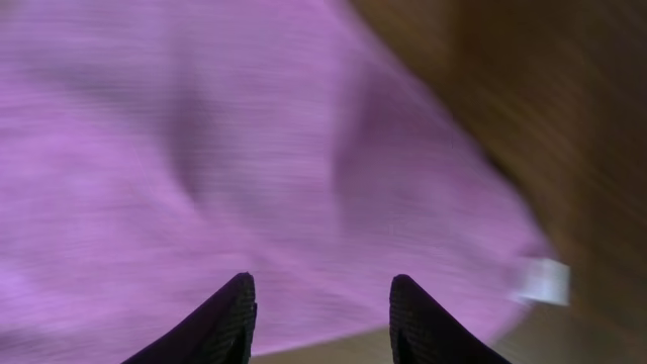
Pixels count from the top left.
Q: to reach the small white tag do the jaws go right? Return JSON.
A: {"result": true}
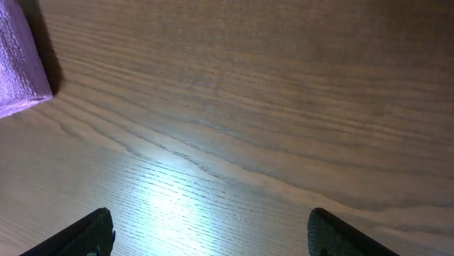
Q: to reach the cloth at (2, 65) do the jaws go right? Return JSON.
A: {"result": false}
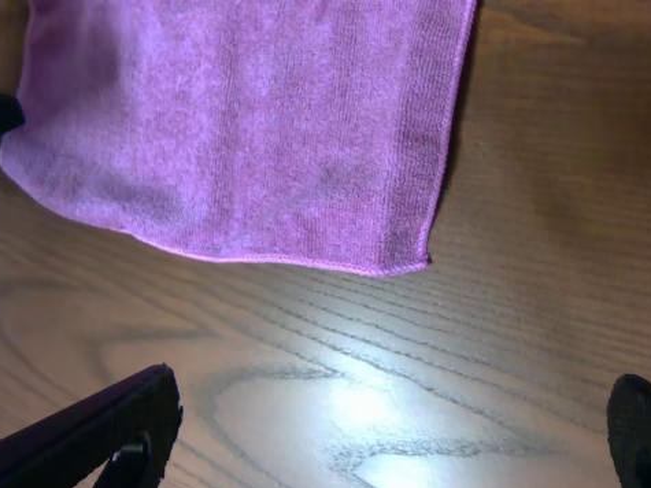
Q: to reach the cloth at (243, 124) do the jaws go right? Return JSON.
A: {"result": false}
